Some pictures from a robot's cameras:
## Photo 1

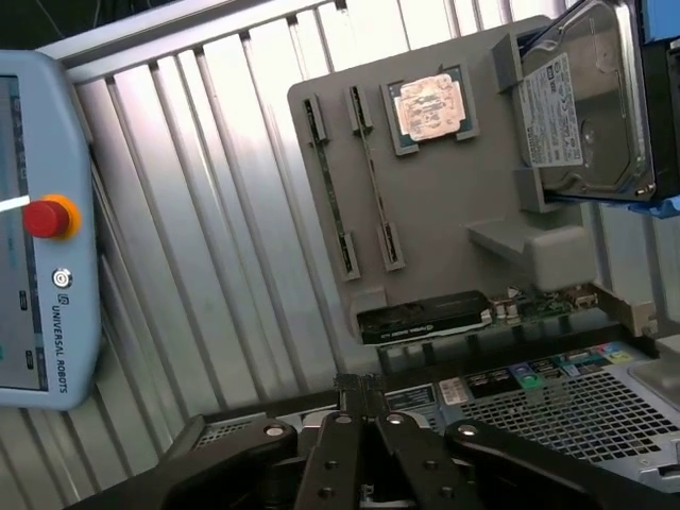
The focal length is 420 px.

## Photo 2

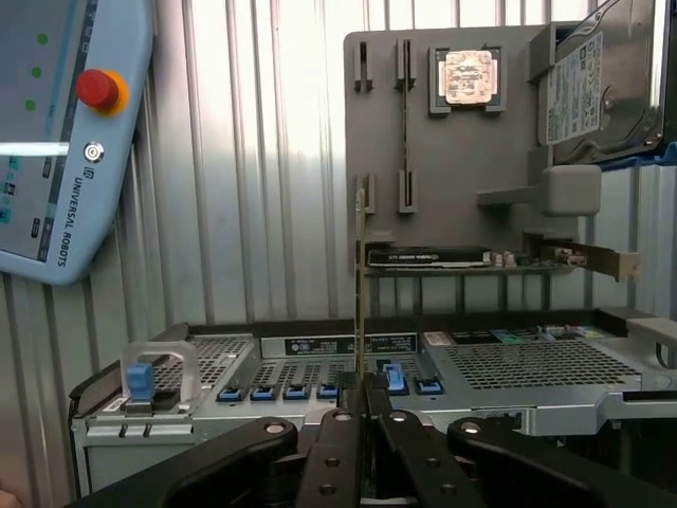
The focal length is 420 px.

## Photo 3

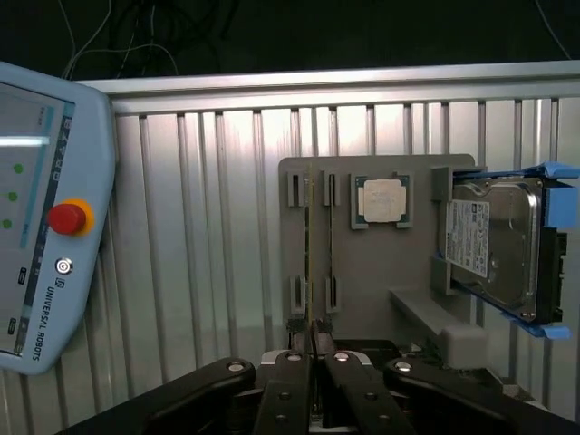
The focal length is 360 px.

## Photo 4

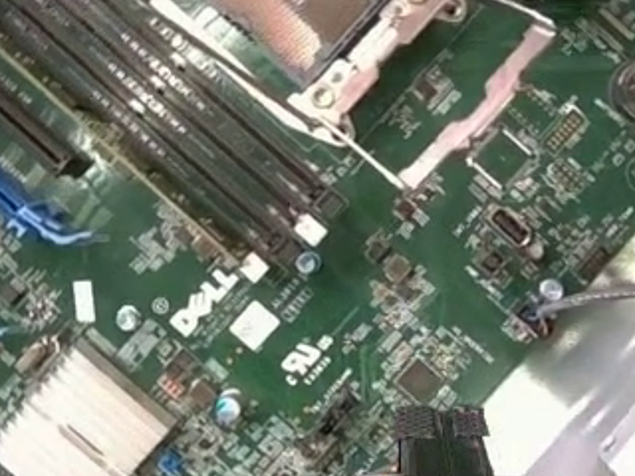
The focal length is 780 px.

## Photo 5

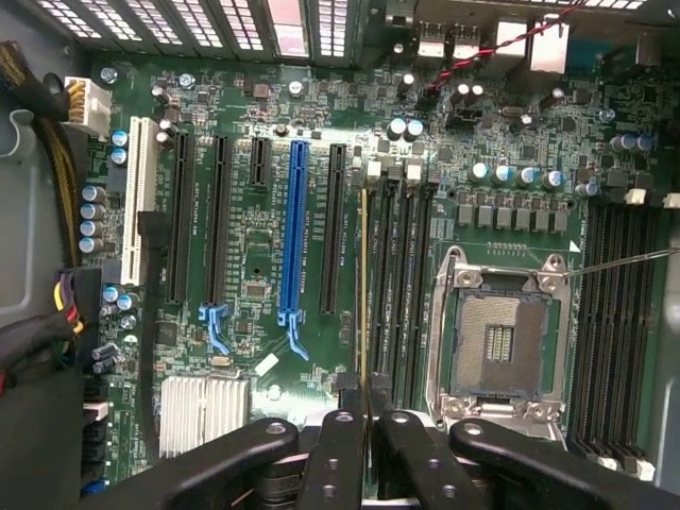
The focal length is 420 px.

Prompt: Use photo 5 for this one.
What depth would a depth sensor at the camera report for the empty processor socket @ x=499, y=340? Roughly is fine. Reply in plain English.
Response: The estimated depth of the empty processor socket @ x=499, y=340 from the camera is 229 millimetres.

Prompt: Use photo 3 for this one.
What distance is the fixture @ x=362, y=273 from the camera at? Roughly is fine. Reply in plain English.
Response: From the lens, the fixture @ x=362, y=273 is about 383 millimetres away.

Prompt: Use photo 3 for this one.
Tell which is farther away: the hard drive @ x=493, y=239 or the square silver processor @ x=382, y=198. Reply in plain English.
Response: Of the hard drive @ x=493, y=239 and the square silver processor @ x=382, y=198, the more distant from the viewpoint is the square silver processor.

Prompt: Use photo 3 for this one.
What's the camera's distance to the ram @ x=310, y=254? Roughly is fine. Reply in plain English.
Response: The photo places the ram @ x=310, y=254 at a depth of 374 millimetres.

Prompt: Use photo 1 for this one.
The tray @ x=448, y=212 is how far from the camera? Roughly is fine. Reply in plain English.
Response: The tray @ x=448, y=212 has a depth from the camera of 339 millimetres.

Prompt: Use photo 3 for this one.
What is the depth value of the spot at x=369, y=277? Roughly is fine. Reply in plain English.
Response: The z-distance from the camera to the spot at x=369, y=277 is 384 millimetres.

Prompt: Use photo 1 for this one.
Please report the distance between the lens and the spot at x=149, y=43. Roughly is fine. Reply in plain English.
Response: The camera is separated from the spot at x=149, y=43 by 338 millimetres.

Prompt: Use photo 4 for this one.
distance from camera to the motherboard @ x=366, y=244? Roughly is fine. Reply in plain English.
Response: Seen from the camera, the motherboard @ x=366, y=244 lies at a depth of 261 millimetres.

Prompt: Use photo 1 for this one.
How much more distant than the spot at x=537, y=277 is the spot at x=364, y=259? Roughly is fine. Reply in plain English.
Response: The spot at x=364, y=259 is farther from the camera than the spot at x=537, y=277 by 138 millimetres.

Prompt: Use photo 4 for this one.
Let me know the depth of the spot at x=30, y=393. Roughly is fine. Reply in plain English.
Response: The spot at x=30, y=393 lies at roughly 273 millimetres from the camera.

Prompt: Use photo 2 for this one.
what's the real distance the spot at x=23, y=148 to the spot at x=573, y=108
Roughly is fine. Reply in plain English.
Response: The distance from the spot at x=23, y=148 to the spot at x=573, y=108 is 447 millimetres.

